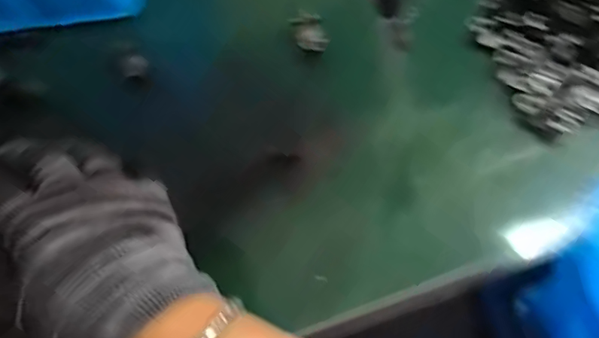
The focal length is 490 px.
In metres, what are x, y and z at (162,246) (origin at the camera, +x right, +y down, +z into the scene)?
(-0.072, 0.043, 0.284)

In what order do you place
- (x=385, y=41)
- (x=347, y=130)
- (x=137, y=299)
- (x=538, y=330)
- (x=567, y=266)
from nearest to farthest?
1. (x=137, y=299)
2. (x=567, y=266)
3. (x=538, y=330)
4. (x=385, y=41)
5. (x=347, y=130)

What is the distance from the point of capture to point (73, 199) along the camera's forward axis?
0.283m

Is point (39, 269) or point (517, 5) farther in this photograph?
point (517, 5)

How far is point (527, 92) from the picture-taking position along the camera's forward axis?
37.3 centimetres

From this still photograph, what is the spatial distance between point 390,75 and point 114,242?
664mm

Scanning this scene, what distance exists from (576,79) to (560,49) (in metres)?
0.031

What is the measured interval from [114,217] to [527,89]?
310 millimetres

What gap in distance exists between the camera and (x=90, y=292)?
0.836 ft

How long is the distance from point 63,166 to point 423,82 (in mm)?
687

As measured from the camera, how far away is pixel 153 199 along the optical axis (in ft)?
0.997

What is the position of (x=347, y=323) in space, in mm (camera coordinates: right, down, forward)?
(35, 110, 339)

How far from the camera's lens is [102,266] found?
26.1 cm

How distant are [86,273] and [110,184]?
59 mm

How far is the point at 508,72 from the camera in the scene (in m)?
0.389

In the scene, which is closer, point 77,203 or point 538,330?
point 77,203

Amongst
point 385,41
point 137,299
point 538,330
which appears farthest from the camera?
point 385,41

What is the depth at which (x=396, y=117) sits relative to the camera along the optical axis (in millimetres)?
895

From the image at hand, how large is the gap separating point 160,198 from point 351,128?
0.609 m

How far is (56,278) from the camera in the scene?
10.03 inches

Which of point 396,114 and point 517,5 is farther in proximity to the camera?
point 396,114

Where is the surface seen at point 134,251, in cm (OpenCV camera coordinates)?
(-8.3, 4.4, 27.2)

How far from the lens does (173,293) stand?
0.260 metres
